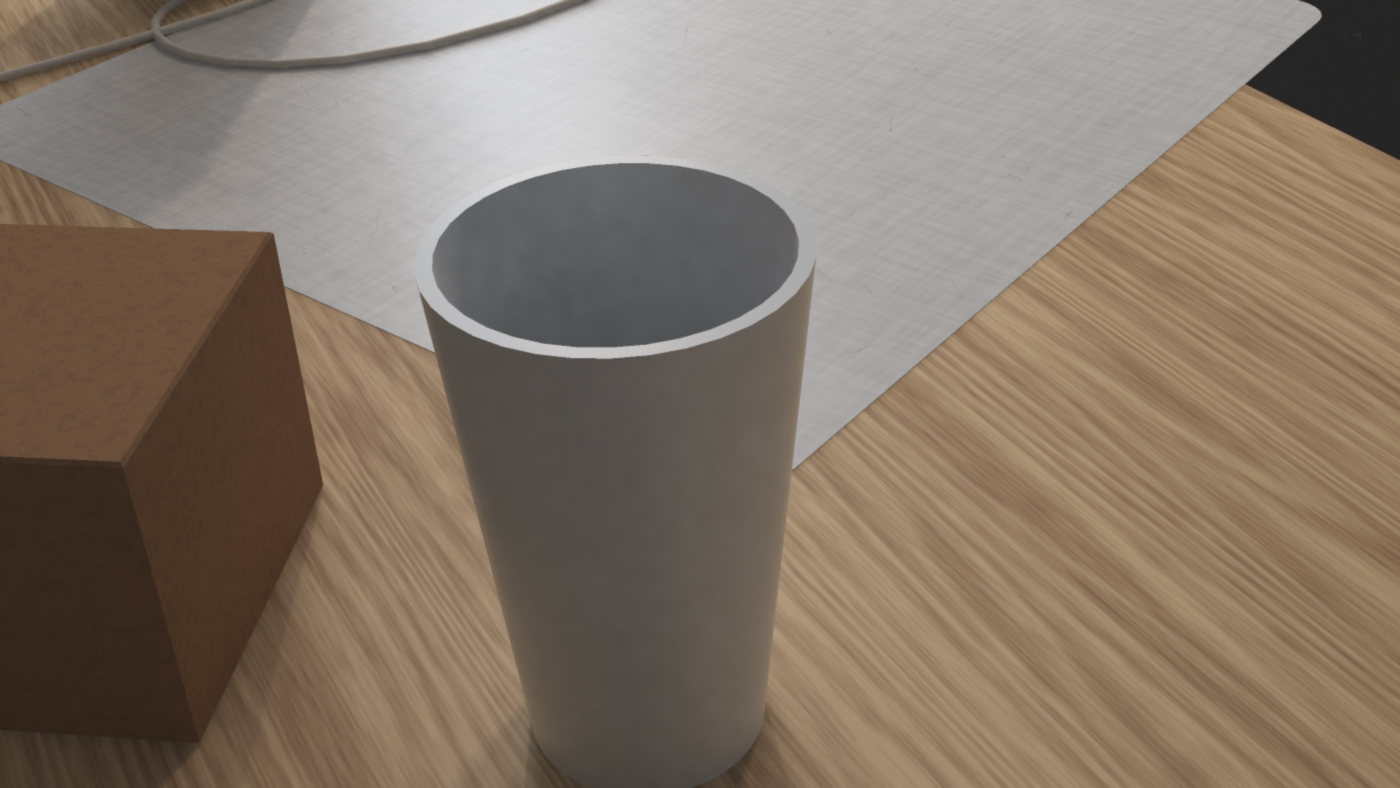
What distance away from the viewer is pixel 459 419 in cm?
29.7

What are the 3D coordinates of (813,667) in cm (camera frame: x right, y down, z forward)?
(2.4, 5.7, 36.6)

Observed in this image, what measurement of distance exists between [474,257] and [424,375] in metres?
0.153

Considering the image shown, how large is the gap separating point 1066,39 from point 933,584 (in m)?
0.304

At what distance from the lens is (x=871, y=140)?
56.6 cm

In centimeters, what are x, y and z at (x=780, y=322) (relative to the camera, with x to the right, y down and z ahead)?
(1.3, -1.2, 28.2)

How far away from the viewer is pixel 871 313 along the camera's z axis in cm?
47.9

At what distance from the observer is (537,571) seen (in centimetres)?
30.5

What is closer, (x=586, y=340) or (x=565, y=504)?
(x=565, y=504)

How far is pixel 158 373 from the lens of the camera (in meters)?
0.337

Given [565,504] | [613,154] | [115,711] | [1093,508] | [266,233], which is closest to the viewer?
[565,504]

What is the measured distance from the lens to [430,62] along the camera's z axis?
628 mm

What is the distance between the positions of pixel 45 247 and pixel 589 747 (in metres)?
0.164

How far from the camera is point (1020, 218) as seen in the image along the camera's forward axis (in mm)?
520

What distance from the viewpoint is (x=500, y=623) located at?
1.250ft

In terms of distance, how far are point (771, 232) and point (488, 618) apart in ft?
0.397

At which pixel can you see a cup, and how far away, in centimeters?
(628, 444), 28.0 centimeters

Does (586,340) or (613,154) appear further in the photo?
(613,154)
